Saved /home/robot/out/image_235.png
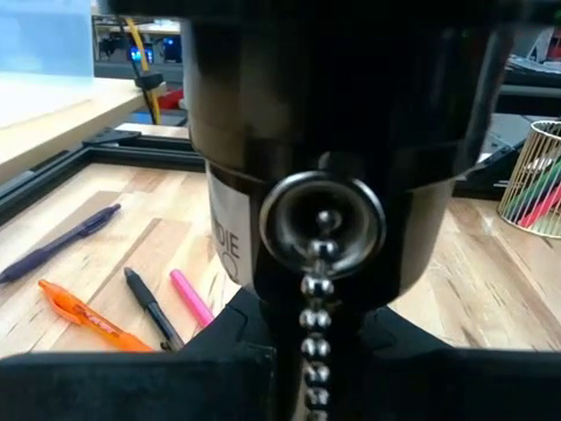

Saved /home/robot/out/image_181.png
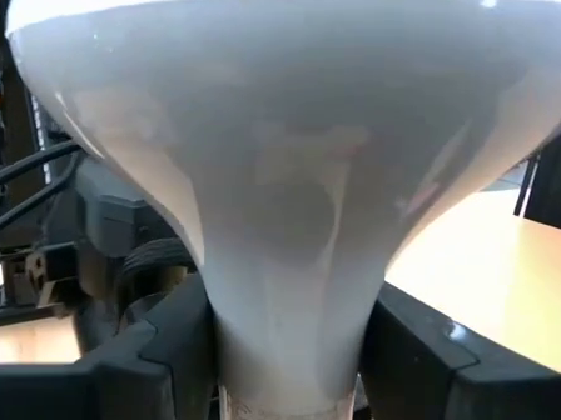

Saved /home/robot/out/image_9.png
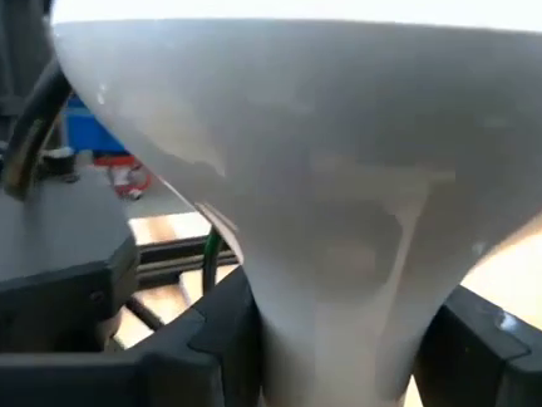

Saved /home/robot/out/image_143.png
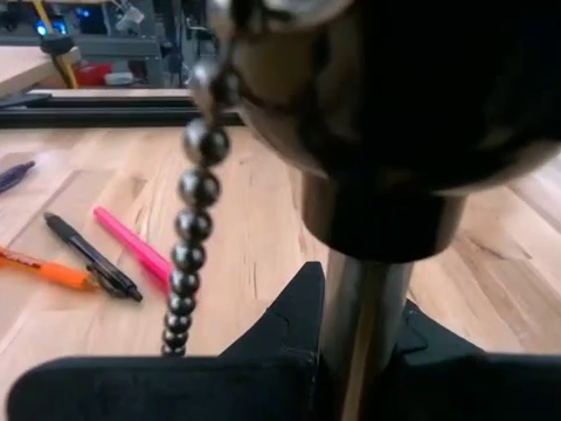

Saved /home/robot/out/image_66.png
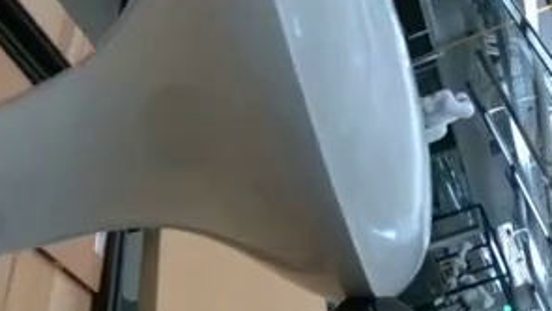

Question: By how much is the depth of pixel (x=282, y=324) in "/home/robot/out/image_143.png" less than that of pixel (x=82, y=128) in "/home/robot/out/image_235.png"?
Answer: 42.6 cm.

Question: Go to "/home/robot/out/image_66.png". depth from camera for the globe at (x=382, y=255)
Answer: 11.3 cm.

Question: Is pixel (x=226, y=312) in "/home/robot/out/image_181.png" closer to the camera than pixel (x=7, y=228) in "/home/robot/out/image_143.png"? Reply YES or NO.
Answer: YES.

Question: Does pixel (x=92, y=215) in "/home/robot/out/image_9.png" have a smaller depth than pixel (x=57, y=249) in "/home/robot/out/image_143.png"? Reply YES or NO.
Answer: YES.

